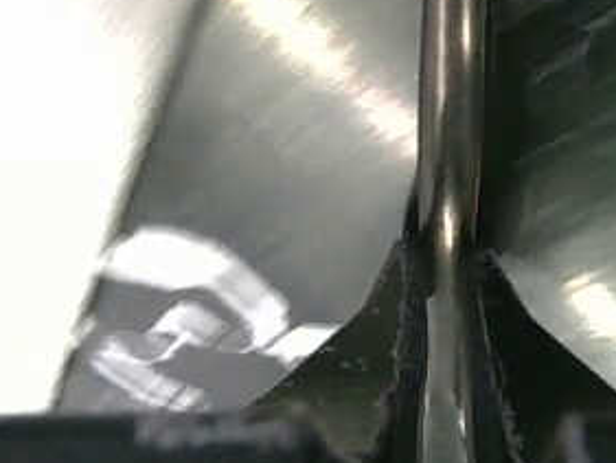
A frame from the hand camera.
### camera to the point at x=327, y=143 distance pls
5.5 inches.

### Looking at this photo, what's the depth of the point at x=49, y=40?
5.4 inches.

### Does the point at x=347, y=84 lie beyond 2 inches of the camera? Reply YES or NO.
YES.

